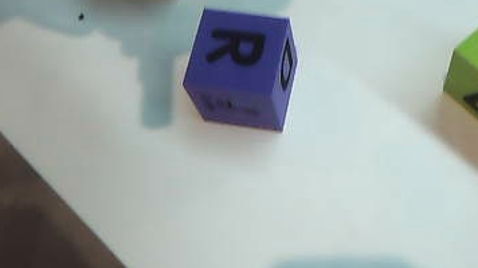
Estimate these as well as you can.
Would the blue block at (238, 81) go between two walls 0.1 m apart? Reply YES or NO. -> YES
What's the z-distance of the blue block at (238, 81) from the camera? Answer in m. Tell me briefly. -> From the viewpoint of this photo, the blue block at (238, 81) is 0.333 m away.
